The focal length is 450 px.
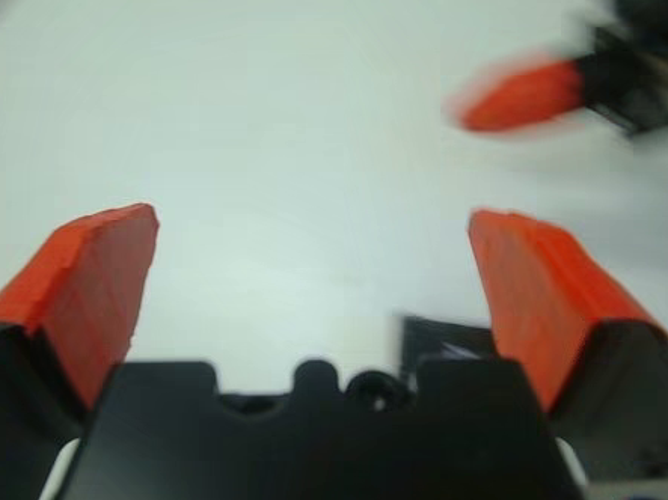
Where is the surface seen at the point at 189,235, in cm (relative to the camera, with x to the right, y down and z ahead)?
(-10.1, -1.0, 31.3)

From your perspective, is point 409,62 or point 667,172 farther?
point 409,62

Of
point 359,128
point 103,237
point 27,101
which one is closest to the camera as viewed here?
point 103,237

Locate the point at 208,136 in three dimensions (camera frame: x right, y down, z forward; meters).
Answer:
(-0.100, -0.091, 0.362)

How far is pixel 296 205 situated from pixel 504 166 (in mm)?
139

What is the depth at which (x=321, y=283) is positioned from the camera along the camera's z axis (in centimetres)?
27.8

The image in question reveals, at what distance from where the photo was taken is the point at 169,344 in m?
0.272

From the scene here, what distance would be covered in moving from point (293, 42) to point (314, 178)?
16.0 cm

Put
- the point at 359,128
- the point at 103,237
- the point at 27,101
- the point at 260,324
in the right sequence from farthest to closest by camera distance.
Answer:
the point at 27,101
the point at 359,128
the point at 260,324
the point at 103,237

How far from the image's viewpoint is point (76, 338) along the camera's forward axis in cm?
8.2

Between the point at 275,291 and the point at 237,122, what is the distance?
0.523 feet

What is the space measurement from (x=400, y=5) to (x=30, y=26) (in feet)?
1.353

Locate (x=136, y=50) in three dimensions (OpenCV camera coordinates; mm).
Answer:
(-193, -195, 440)

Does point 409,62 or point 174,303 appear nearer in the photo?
point 174,303

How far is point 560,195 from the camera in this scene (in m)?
0.284

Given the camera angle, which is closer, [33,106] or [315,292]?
[315,292]

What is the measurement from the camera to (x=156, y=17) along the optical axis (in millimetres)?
466

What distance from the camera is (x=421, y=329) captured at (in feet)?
0.786

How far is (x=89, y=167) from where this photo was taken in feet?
1.198

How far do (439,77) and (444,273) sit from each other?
0.560 ft

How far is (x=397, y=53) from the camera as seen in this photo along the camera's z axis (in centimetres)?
37.8

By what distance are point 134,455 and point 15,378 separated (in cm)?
3.8

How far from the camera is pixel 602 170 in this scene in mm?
289
